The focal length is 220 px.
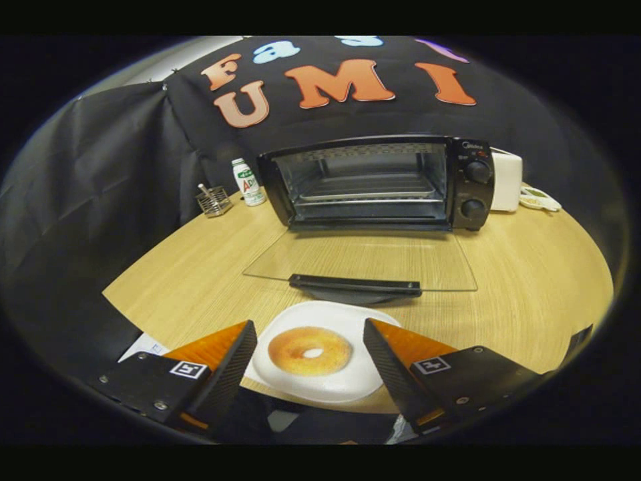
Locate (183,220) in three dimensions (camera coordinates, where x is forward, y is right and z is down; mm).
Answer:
(1016, -742, -132)

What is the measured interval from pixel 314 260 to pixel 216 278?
0.613 feet

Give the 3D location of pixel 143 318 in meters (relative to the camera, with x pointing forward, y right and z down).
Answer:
(0.303, -0.354, 0.178)

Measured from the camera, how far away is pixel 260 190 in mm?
691

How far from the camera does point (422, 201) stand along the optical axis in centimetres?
31.9

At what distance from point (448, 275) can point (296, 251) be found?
244mm

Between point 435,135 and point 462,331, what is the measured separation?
276 mm

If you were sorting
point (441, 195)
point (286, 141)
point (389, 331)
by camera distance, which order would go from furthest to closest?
1. point (286, 141)
2. point (441, 195)
3. point (389, 331)

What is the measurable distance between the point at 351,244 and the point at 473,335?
0.245 metres

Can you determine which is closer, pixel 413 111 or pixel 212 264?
pixel 212 264

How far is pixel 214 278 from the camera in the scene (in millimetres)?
362

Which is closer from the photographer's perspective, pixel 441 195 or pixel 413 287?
pixel 413 287

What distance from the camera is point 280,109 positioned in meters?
0.678

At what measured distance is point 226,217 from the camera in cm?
65.5

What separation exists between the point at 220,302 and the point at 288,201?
0.233m

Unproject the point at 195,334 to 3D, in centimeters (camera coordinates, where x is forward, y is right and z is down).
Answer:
(25.3, -18.2, 15.7)

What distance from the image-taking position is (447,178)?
26.2cm

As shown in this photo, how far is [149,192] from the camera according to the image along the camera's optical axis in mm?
789

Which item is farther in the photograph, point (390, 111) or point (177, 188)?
point (177, 188)

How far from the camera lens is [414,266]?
27.6 cm

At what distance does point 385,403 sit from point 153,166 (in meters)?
1.217

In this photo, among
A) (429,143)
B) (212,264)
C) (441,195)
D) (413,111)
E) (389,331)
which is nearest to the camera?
(389,331)

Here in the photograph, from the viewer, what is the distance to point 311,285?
243 millimetres
